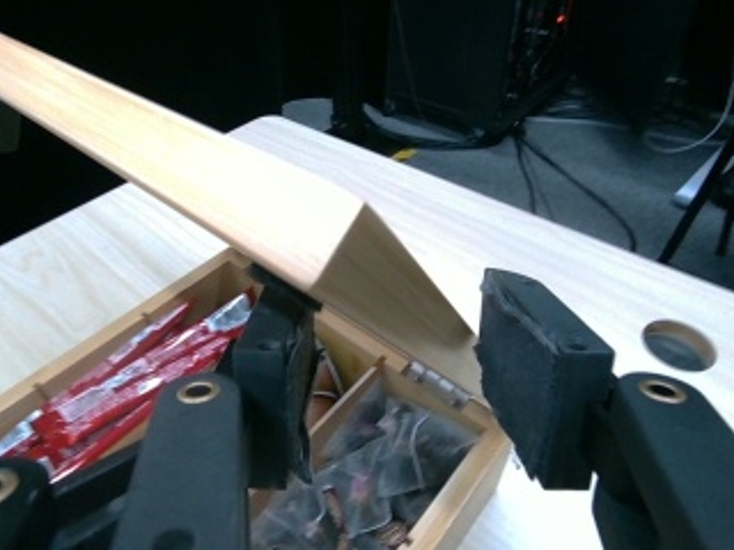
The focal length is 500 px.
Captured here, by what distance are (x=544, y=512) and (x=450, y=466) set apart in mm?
85

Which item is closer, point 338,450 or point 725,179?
point 338,450

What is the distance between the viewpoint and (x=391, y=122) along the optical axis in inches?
75.55

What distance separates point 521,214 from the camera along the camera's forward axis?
0.505 metres

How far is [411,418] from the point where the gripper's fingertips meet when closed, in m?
0.171

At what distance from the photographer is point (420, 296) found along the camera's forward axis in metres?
0.091

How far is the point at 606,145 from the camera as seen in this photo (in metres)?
1.811

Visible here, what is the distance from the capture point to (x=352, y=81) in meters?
1.604

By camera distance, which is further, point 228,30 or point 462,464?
point 228,30

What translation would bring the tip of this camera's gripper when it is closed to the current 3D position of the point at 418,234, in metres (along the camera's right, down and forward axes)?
(0.044, -0.045, 0.371)

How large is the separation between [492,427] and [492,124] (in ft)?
5.430

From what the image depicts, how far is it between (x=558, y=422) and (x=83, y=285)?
464mm

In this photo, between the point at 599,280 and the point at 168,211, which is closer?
the point at 599,280

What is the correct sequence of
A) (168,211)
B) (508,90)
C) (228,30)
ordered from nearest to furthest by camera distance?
(168,211) → (228,30) → (508,90)

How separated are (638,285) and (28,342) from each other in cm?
50.8

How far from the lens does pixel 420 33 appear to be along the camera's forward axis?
5.444 ft

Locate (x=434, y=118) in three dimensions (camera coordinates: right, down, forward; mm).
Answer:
(249, -580, 1845)

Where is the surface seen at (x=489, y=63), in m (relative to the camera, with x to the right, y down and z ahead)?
(0.395, -0.685, 1.612)

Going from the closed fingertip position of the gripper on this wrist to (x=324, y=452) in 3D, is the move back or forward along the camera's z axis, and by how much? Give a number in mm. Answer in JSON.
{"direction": "forward", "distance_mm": 151}

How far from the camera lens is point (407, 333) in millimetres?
92

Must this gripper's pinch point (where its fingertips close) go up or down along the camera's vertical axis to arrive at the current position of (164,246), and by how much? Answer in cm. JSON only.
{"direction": "up", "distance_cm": 3.4}

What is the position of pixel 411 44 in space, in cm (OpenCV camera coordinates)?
(15.2, -78.8, 170.0)

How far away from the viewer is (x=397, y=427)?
0.883 feet

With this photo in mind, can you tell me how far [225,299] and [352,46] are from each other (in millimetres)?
1380

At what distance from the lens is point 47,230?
0.502 meters

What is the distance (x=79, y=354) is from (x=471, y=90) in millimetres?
1650

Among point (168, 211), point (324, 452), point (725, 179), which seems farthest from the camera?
point (725, 179)
